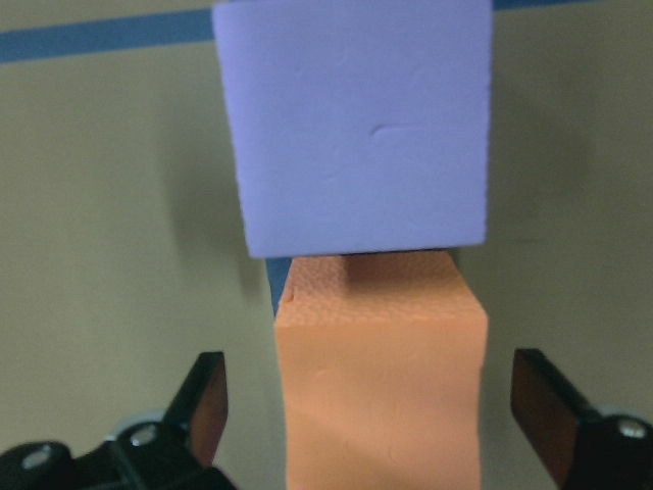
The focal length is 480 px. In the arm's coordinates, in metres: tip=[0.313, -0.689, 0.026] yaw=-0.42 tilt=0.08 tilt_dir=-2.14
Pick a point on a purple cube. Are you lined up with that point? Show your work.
Purple cube: pixel (357, 123)
Spot straight below the gripper: (369, 359)
Offset right in the picture ≈ -0.003 m
Offset up in the picture ≈ 0.078 m
Picture right, in the arm's axes = (cos(yaw), sin(yaw)) = (cos(-0.42), sin(-0.42)) = (0.913, -0.408)
Picture up, in the arm's axes = (-sin(yaw), cos(yaw)) = (0.408, 0.913)
Move = offset right × picture right + offset up × picture up = -0.003 × (0.913, -0.408) + 0.078 × (0.408, 0.913) = (0.029, 0.072) m
New position = tip + move = (0.313, -0.689) + (0.029, 0.072) = (0.342, -0.617) m
Distance to move = √(0.029² + 0.072²) = 0.078 m
Lined up (within 0.02 m)? 0.078 ≥ 0.02, so no
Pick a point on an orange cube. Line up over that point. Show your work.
Orange cube: pixel (383, 388)
Spot straight below the gripper: (369, 359)
Offset right in the picture ≈ 0.003 m
Offset up in the picture ≈ 0.008 m (measured in the arm's xy plane; from this camera angle, the point appears below the landing spot)
Picture right, in the arm's axes = (cos(yaw), sin(yaw)) = (cos(-0.42), sin(-0.42)) = (0.913, -0.408)
Picture up, in the arm's axes = (-sin(yaw), cos(yaw)) = (0.408, 0.913)
Move = offset right × picture right + offset up × picture up = 0.003 × (0.913, -0.408) + 0.008 × (0.408, 0.913) = (0.006, 0.006) m
New position = tip + move = (0.313, -0.689) + (0.006, 0.006) = (0.319, -0.683) m
Distance to move = √(0.006² + 0.006²) = 0.008 m
Lined up before the move (within 0.02 m)? 0.008 < 0.02, so yes
